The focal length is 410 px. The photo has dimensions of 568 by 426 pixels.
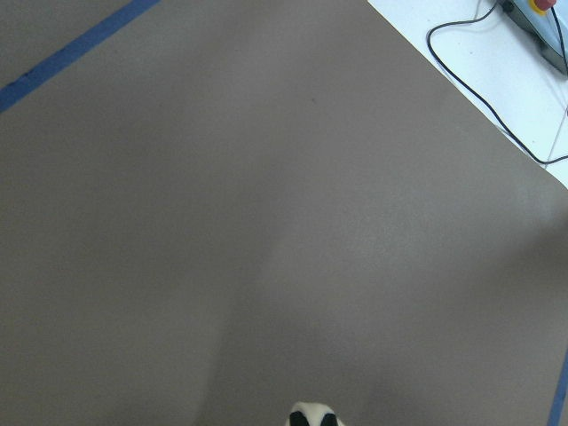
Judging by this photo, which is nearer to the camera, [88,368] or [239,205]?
[88,368]

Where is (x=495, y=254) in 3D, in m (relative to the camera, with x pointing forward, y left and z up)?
(0.317, -0.162, -0.030)

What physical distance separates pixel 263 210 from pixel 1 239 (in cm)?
13.4

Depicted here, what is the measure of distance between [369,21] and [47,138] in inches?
10.01

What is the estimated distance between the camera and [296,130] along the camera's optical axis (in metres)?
0.278

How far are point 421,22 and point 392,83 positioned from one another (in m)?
0.263

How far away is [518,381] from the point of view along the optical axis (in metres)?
0.292

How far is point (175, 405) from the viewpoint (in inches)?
8.01

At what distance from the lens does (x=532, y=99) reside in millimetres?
579

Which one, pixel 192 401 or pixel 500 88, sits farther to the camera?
pixel 500 88

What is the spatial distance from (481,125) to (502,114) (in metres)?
0.230

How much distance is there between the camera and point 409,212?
0.970 feet

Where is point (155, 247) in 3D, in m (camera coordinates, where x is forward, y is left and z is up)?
(0.221, 0.069, -0.017)

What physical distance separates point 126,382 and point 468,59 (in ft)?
1.809

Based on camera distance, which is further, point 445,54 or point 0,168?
point 445,54

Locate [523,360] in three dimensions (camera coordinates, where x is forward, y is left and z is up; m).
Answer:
(0.299, -0.173, -0.106)

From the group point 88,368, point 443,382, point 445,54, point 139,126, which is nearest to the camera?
point 88,368

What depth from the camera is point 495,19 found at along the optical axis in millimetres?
597

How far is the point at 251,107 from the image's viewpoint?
26.8cm

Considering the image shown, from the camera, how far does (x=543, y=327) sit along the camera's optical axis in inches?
12.44

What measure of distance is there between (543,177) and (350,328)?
0.244m

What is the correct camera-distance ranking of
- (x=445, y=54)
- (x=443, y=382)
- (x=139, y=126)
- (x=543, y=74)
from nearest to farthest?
1. (x=139, y=126)
2. (x=443, y=382)
3. (x=445, y=54)
4. (x=543, y=74)

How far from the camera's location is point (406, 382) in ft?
0.843
